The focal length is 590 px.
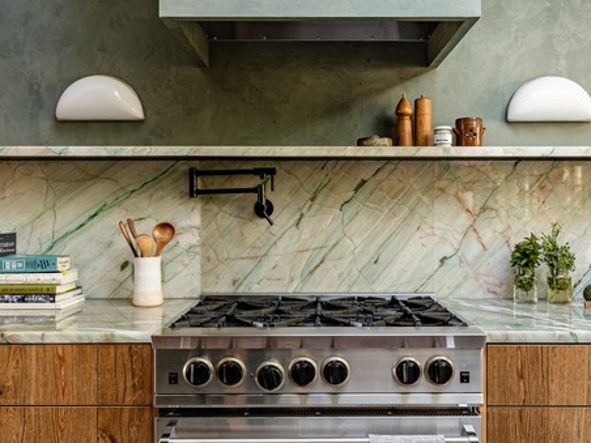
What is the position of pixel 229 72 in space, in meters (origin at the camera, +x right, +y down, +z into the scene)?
(-0.26, -0.59, 2.34)

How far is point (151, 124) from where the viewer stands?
2.35m

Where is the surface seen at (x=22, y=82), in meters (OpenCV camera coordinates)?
(-1.08, -0.55, 2.36)

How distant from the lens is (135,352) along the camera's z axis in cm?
166

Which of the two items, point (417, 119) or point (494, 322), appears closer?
point (494, 322)

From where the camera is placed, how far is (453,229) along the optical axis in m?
2.31

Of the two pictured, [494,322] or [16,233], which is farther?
[16,233]

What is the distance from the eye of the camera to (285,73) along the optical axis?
7.66 ft

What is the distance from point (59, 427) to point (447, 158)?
62.4 inches

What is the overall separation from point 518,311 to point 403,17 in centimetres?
104

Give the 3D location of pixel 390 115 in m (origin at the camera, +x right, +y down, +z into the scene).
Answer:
(0.38, -0.42, 2.31)

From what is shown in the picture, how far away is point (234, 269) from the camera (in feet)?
7.69

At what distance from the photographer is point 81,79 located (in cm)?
233

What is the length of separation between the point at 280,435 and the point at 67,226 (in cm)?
128

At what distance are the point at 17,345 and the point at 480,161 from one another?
1736mm

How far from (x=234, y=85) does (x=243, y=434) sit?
53.0 inches

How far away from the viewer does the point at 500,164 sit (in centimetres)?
230

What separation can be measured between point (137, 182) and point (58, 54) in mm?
599

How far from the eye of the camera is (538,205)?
229cm

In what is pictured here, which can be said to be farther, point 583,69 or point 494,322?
point 583,69

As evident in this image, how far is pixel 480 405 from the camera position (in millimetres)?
1613
